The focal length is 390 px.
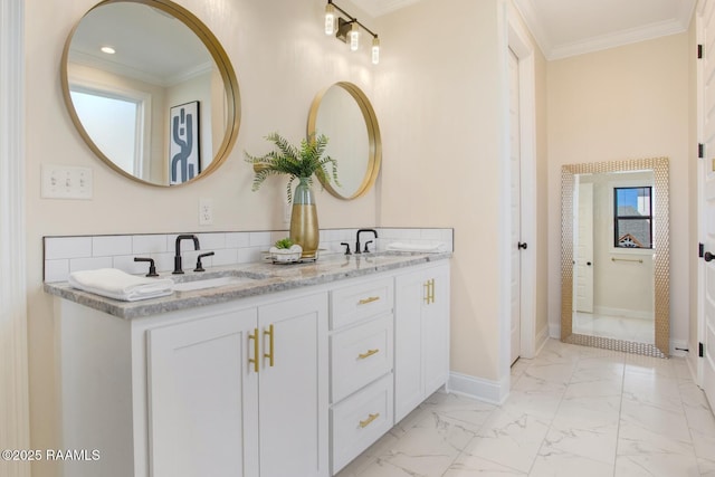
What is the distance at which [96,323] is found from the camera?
3.51ft

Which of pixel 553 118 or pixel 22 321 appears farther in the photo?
pixel 553 118

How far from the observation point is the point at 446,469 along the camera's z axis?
1708mm

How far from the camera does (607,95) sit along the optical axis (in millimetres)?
3424

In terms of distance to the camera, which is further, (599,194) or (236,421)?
(599,194)

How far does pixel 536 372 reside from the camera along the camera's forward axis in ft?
9.25

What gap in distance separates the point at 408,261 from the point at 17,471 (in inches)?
65.0

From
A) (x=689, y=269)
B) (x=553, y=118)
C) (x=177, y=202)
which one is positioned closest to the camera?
(x=177, y=202)

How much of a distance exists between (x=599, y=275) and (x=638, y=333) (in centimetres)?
54

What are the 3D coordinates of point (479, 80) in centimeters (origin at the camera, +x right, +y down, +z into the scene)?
(75, -96, 238)

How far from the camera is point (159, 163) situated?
5.15ft

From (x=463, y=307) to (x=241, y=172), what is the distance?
156 cm

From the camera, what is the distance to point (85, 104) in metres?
1.36

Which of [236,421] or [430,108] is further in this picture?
[430,108]

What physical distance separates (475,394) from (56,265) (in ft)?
7.33

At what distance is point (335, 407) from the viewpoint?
1549 mm

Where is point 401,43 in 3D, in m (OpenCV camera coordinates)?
(0.31, -1.36, 2.71)

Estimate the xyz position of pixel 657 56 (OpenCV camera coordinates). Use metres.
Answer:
(2.47, -1.50, 3.22)

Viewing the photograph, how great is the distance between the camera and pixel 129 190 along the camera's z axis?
4.86ft

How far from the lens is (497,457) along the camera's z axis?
1.79 m

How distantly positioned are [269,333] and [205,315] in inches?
9.5

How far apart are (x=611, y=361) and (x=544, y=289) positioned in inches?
30.6

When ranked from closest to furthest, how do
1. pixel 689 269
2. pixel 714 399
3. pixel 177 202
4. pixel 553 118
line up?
pixel 177 202 → pixel 714 399 → pixel 689 269 → pixel 553 118
